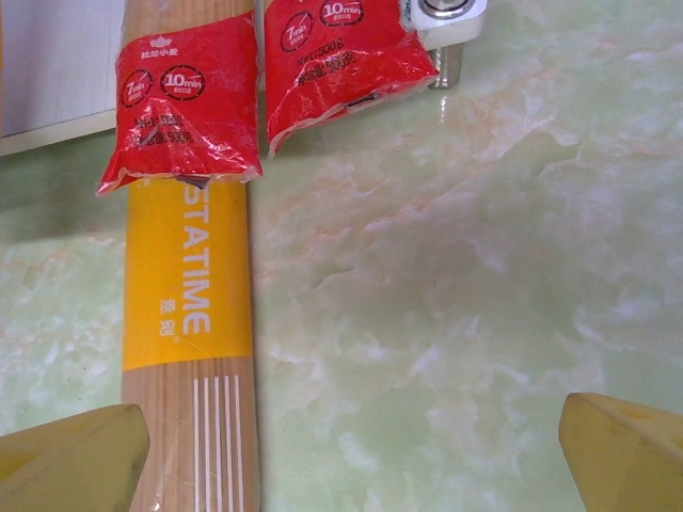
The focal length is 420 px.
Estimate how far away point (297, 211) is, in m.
0.282
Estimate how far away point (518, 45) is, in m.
0.288
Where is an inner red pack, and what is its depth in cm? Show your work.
Pixel: (186, 82)
Opposite edges: (169, 34), (183, 179)
Size in the image = sqrt((183 - 169)^2 + (179 - 34)^2) = 146 px
Real size ≈ 7.5 cm
Depth = focal length * real size / size in the image = 420 * 7.5 / 146 = 21.6 cm
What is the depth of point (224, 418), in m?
0.230
